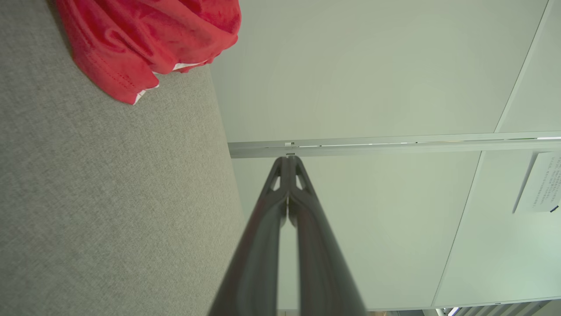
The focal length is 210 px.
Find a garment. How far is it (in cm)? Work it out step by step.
Location: (145, 39)
Endpoints: (72, 52), (221, 52)
Size in the image = 221 - 72 = 149 px
Physical size: about 11.3 cm
Depth = focal length * physical size / size in the image = 210 * 11.3 / 149 = 15.9 cm
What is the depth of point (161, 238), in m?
0.22
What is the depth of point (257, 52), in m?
0.65
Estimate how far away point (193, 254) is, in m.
0.28
